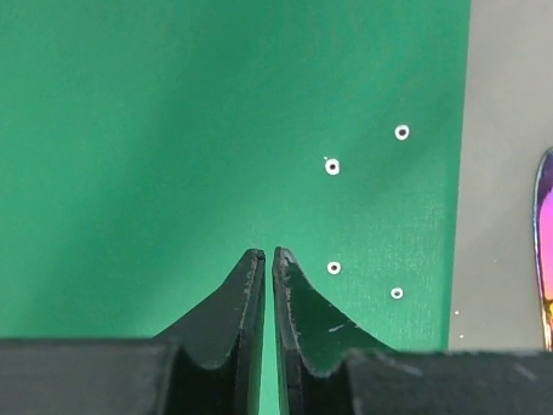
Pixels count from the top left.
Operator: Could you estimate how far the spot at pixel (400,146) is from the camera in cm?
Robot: About 21.6 centimeters.
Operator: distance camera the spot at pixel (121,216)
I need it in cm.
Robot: Roughly 23.8 centimeters from the viewpoint.
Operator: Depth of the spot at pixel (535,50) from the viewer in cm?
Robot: The camera is 28.2 centimeters from the spot at pixel (535,50).
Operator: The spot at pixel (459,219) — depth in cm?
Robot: It's 31.6 centimeters away.
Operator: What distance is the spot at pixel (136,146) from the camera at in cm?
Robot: Depth: 22.4 centimeters.
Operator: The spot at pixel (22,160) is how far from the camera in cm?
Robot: Roughly 23.0 centimeters from the viewpoint.
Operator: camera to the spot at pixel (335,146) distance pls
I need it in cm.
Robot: Looks like 21.8 centimeters.
